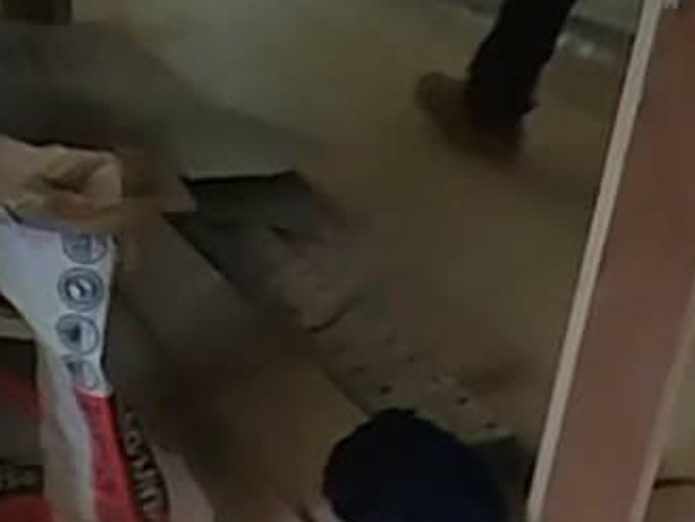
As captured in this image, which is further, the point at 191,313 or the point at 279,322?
the point at 279,322

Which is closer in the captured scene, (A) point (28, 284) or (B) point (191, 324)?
(A) point (28, 284)

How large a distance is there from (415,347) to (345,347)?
0.418ft

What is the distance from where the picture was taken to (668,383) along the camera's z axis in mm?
1013

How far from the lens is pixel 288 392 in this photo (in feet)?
4.362

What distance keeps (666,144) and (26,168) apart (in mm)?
456

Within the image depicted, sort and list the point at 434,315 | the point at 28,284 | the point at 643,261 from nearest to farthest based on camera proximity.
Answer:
the point at 28,284 → the point at 643,261 → the point at 434,315

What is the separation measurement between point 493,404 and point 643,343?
34.1cm

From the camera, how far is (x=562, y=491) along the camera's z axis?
3.309 feet

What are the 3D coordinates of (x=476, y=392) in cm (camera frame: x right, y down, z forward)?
(14.2, 14.4, 130.0)

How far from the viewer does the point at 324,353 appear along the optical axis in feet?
4.495

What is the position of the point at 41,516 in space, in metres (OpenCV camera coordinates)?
(-0.231, 0.193, 0.904)

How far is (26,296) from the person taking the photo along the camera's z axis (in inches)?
28.07

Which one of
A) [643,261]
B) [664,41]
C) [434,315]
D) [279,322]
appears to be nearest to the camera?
[664,41]

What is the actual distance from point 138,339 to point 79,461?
1.060 ft

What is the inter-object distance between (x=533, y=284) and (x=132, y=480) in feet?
2.971

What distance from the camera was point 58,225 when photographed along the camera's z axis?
0.691 meters

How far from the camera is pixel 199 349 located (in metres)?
1.208

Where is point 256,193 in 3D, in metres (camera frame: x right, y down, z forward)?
(-0.128, -0.096, 1.690)

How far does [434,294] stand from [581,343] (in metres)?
0.575

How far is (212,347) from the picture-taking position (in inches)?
48.05

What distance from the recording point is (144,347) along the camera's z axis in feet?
3.783

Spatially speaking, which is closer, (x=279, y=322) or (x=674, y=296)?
(x=674, y=296)
